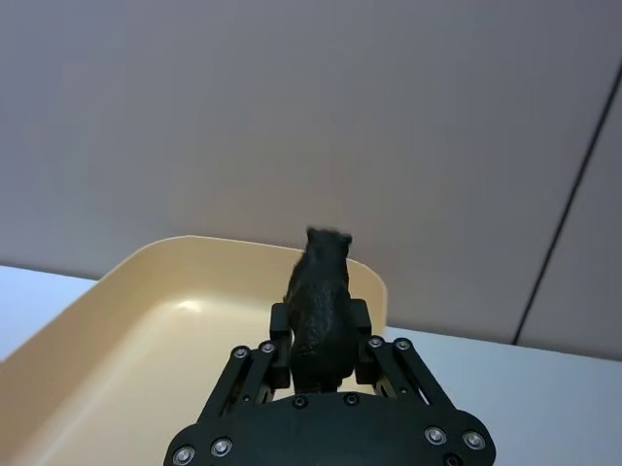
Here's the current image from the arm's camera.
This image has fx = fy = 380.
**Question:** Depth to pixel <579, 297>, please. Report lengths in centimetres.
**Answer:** 36.3

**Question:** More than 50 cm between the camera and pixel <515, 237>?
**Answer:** No.

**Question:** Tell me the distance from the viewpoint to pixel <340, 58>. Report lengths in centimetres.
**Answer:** 30.0

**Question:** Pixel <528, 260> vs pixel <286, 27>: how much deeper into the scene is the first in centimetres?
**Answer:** 6.0

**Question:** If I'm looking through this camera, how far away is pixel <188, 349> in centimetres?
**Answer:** 37.5

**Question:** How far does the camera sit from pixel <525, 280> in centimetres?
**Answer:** 36.7

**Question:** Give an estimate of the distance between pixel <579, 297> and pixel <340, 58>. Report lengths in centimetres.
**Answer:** 31.4

